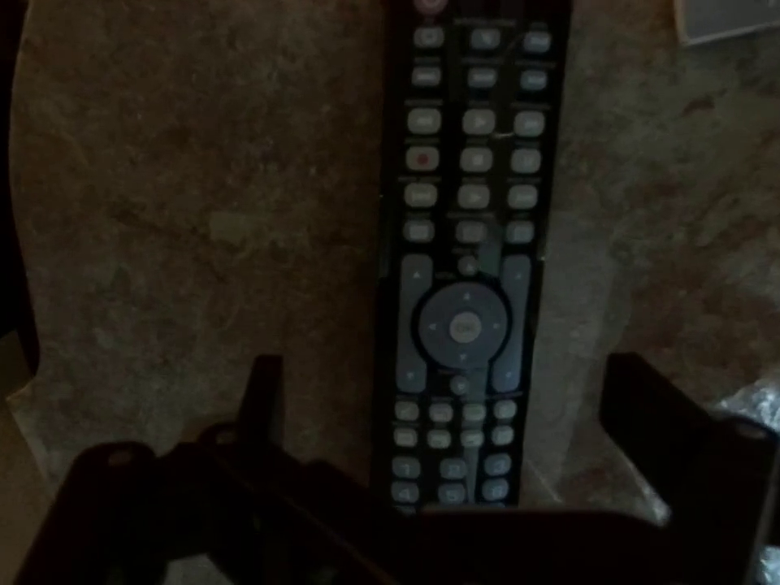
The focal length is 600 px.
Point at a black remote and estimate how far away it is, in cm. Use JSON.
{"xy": [478, 49], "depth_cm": 15.2}
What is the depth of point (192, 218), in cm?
18.6
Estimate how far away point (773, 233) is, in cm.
20.0
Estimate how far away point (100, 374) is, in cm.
19.6
